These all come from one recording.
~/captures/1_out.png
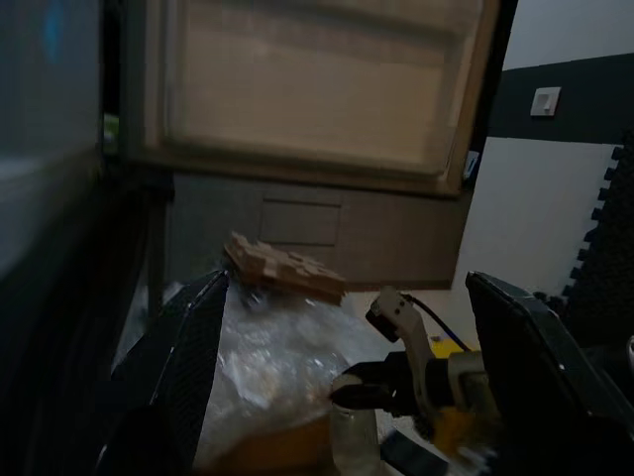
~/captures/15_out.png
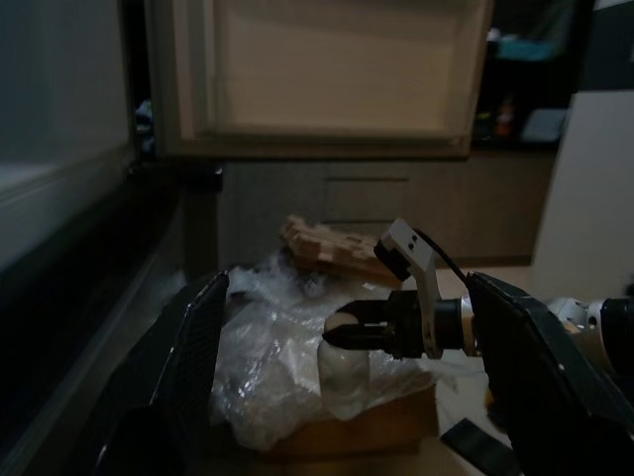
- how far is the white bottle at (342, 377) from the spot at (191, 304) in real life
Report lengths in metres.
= 0.388
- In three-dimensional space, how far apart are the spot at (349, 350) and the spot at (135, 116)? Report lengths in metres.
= 0.409
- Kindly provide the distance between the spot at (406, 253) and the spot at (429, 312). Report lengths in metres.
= 0.062
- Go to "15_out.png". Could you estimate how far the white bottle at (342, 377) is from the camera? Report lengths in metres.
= 0.443
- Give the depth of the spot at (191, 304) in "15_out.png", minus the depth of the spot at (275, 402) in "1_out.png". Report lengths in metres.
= -0.785
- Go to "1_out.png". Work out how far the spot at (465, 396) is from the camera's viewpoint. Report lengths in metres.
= 0.383
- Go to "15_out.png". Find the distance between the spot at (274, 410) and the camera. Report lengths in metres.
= 0.805
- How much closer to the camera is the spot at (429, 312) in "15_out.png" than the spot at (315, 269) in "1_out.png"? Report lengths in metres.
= 0.755
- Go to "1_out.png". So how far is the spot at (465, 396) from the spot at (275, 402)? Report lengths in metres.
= 0.581
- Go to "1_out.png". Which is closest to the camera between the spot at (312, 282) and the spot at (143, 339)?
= spot at (143, 339)
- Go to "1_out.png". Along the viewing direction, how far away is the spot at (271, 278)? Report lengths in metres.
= 1.012
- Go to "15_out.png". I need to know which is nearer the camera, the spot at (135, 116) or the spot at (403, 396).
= spot at (135, 116)
